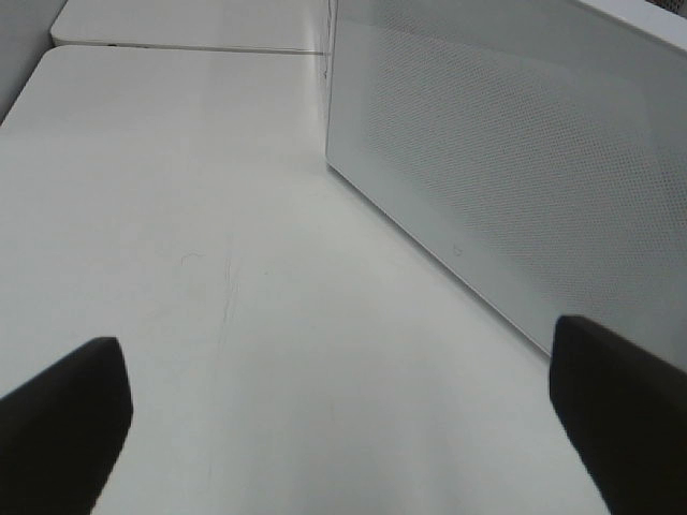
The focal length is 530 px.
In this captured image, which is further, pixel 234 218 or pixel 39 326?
pixel 234 218

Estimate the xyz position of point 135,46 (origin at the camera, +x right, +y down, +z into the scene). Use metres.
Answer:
(-0.263, -0.239, 0.682)

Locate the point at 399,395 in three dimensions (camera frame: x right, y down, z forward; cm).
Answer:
(4.3, 11.8, 38.7)

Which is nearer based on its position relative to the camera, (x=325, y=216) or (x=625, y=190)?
(x=625, y=190)

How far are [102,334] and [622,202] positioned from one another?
365 mm

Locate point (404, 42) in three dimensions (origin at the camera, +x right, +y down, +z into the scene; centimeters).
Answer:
(4.4, -13.6, 37.7)

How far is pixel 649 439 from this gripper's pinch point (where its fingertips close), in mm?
61

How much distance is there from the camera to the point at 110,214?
0.486 meters

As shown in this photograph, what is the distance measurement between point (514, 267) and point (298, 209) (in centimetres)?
20.9

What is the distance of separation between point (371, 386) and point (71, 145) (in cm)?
39.3

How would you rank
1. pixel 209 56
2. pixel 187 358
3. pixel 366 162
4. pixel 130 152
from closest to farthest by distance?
pixel 187 358
pixel 366 162
pixel 130 152
pixel 209 56

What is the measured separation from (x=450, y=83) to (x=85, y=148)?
15.02 inches

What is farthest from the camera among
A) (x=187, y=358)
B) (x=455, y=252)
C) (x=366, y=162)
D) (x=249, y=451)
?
(x=366, y=162)

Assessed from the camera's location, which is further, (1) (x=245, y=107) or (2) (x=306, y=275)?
(1) (x=245, y=107)

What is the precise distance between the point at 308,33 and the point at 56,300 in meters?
0.491

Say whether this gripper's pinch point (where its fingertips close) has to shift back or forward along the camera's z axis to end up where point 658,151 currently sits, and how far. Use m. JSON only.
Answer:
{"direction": "forward", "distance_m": 0.150}

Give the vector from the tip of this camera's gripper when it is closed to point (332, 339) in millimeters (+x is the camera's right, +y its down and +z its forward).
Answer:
(-7, 51, 293)

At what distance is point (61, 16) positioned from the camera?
71.6 cm

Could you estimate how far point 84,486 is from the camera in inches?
4.00

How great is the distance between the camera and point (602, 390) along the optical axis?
10.1 cm

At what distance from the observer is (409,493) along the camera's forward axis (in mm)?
343

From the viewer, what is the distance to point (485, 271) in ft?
1.398

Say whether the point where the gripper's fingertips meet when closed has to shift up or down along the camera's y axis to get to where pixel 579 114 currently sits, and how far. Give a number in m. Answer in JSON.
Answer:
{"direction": "up", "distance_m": 0.098}

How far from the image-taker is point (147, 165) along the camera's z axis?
1.747 feet

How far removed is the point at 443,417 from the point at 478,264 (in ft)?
0.406

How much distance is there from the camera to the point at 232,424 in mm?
364

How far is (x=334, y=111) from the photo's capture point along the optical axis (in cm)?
48.6
